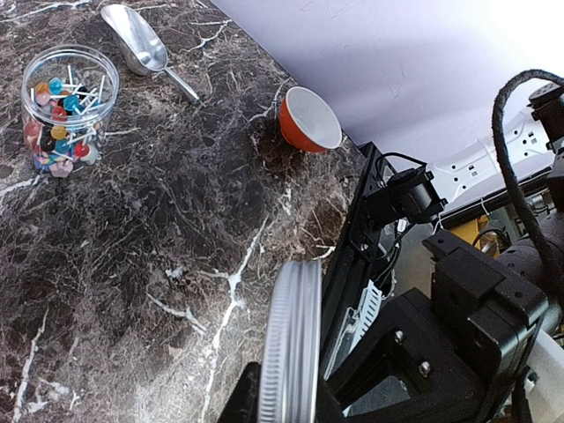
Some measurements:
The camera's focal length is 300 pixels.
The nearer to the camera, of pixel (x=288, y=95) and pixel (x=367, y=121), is pixel (x=288, y=95).
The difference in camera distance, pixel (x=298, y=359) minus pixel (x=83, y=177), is -20.0 centimetres.
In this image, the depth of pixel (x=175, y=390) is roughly 24.1 centimetres.
